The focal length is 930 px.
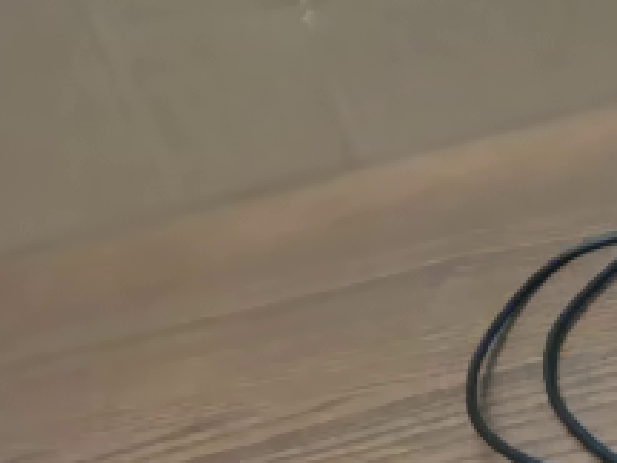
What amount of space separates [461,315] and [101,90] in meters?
0.35

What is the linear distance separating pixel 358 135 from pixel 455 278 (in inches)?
7.67

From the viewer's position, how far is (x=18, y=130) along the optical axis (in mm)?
709

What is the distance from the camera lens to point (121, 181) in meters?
0.71

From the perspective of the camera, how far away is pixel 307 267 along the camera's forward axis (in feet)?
1.83

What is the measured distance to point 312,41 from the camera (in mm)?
624

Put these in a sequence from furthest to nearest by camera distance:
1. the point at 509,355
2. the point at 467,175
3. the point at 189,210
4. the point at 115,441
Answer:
the point at 189,210
the point at 467,175
the point at 115,441
the point at 509,355

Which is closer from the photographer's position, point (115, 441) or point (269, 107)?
point (115, 441)

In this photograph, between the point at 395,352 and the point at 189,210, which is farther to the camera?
the point at 189,210

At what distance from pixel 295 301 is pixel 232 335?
0.04 m

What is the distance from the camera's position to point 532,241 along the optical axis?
1.593 ft

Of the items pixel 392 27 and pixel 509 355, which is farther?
pixel 392 27

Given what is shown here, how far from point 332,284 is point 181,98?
212 mm

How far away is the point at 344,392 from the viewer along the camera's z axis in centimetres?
43.7

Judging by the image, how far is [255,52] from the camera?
638mm

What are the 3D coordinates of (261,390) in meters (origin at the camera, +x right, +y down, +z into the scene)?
(-0.022, 0.077, 0.466)

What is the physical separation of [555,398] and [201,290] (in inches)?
10.64

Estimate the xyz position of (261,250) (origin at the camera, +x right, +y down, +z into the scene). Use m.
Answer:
(-0.028, 0.011, 0.602)

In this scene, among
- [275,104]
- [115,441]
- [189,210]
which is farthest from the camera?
[189,210]

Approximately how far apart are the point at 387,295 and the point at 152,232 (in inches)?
9.88

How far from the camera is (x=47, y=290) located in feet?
2.21

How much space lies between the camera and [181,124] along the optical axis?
0.68 m

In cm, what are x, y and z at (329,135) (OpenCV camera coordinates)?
(1.7, -6.8, 65.5)
